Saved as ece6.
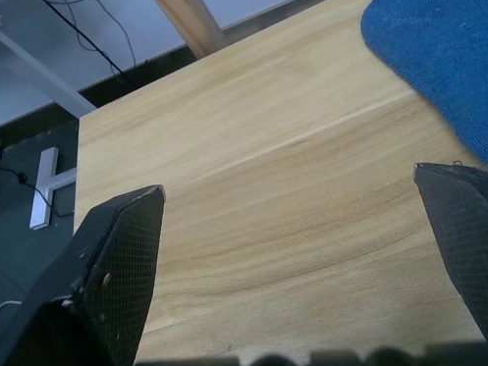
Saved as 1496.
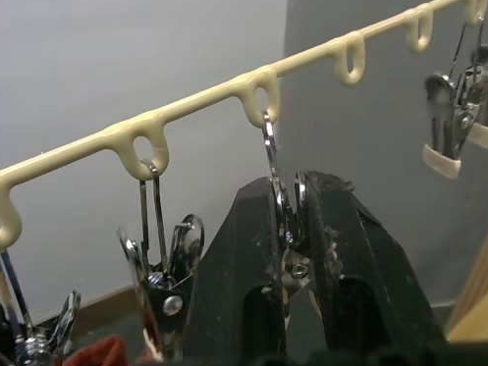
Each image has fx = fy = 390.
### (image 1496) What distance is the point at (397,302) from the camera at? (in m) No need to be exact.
~0.06 m

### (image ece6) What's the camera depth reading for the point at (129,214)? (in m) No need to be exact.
~0.08 m

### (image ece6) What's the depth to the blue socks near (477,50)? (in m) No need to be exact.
~0.20 m

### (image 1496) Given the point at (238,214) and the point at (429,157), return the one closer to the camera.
the point at (238,214)

